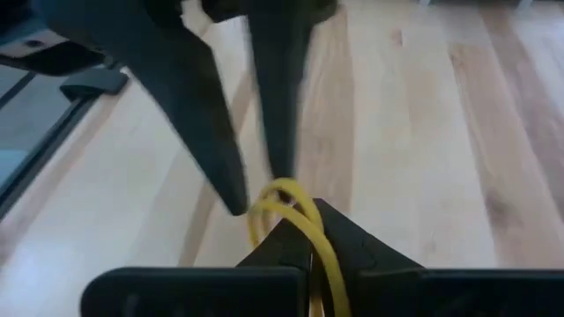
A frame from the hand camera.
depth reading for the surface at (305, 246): 68 mm
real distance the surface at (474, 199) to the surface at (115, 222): 241 mm
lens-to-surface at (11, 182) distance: 211 mm
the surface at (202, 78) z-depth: 93 mm
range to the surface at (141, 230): 186 mm
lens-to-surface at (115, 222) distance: 189 mm
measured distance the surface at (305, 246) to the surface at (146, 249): 147 mm
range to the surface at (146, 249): 178 mm
